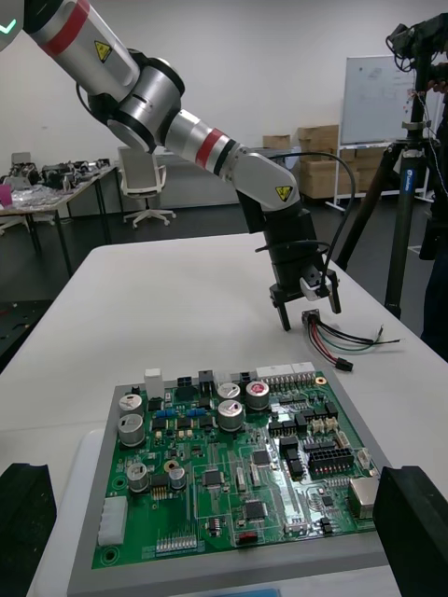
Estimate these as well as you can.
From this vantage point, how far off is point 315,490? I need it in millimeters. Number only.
220

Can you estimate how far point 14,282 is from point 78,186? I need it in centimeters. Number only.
100.8

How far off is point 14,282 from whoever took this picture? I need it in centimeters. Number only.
317.4

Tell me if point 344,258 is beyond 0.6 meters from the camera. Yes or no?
Yes.

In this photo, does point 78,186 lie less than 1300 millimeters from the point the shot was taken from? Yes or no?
No.

